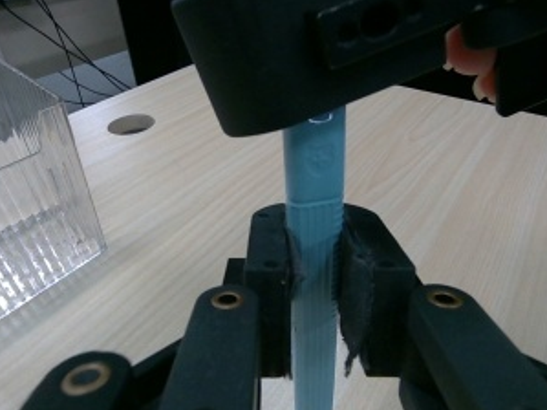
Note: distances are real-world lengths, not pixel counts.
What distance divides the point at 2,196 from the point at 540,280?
1.008 feet

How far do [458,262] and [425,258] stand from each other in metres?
0.02

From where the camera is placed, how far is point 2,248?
0.695 feet

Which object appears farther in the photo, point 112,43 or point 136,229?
point 112,43

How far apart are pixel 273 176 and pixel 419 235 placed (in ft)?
0.42

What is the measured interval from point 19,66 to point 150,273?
5.032 feet

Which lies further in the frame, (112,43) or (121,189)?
(112,43)

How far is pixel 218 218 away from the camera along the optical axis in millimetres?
296

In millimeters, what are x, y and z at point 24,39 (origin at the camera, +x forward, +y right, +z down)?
(1402, -872, -581)

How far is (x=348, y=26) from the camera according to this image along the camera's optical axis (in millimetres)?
62

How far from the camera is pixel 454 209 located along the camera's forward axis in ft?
0.97

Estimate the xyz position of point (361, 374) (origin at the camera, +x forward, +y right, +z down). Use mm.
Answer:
(195, 44, 84)

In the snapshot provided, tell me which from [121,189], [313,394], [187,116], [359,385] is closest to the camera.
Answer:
[313,394]

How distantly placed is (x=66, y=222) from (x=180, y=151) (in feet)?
0.51

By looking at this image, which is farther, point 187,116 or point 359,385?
point 187,116

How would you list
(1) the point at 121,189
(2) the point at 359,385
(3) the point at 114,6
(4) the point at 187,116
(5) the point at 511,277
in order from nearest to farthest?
1. (2) the point at 359,385
2. (5) the point at 511,277
3. (1) the point at 121,189
4. (4) the point at 187,116
5. (3) the point at 114,6

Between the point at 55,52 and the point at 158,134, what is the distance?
1397 millimetres

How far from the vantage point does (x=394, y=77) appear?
0.07 metres

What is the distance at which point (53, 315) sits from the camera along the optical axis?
22.8 cm

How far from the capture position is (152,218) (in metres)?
0.30

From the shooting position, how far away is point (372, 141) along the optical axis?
0.38 m

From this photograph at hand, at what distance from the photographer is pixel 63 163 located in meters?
0.22

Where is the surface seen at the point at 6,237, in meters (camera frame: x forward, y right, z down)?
(0.211, -0.141, 0.017)
